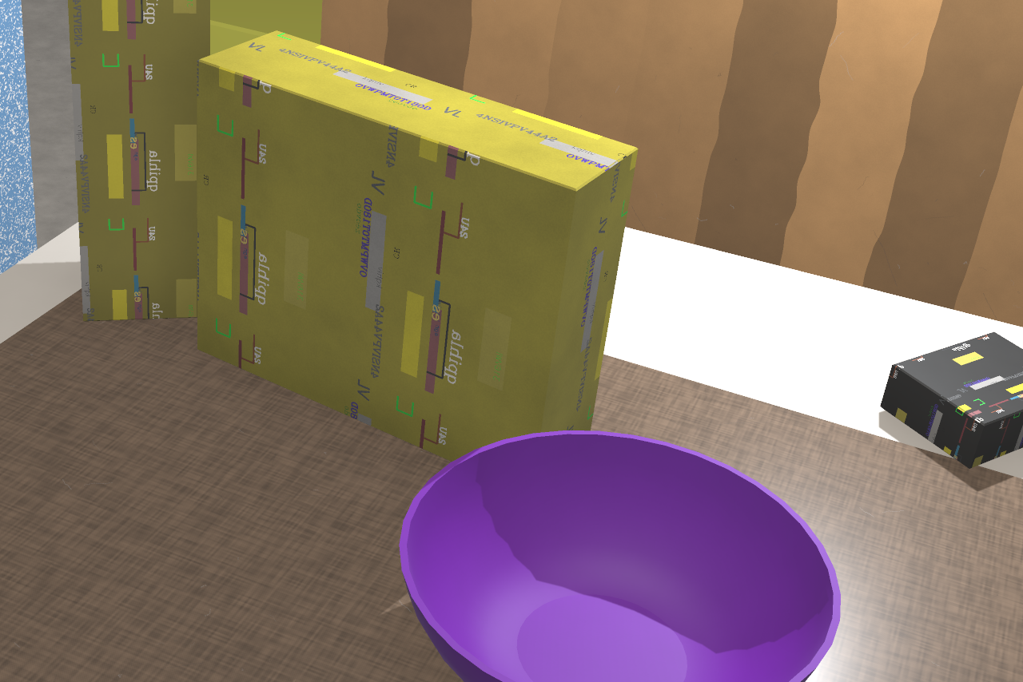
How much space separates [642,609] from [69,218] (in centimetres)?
231.7

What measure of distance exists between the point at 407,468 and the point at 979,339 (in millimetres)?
346

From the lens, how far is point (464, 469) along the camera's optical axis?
2.060ft

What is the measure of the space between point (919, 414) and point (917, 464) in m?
0.034

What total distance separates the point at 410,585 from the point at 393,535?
113mm

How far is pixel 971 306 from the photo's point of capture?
1.118 meters

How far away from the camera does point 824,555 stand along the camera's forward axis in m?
0.598

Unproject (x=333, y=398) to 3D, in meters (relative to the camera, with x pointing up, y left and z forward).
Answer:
(-0.029, 0.091, 0.742)

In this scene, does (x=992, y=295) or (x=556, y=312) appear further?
(x=992, y=295)

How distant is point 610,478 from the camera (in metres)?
0.659

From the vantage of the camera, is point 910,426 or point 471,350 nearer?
point 471,350

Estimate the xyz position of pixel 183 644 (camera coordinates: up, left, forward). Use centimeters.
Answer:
(-12.4, 13.4, 59.1)

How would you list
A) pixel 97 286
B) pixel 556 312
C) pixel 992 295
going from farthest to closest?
pixel 992 295, pixel 97 286, pixel 556 312

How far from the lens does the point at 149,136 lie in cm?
74.5

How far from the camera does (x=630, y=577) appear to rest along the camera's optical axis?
648 mm

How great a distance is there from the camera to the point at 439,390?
703 millimetres

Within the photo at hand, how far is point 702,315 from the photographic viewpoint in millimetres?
880
